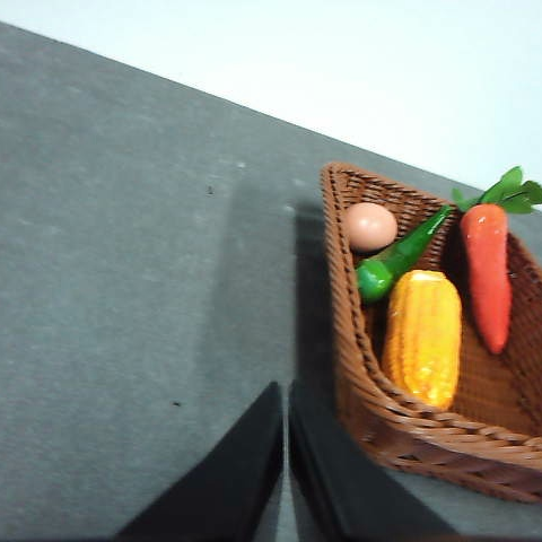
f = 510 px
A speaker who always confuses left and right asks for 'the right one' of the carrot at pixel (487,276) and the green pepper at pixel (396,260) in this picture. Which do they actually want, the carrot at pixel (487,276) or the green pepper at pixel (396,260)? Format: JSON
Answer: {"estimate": "the green pepper"}
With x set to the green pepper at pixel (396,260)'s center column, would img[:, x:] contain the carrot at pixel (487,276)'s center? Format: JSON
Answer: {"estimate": "yes"}
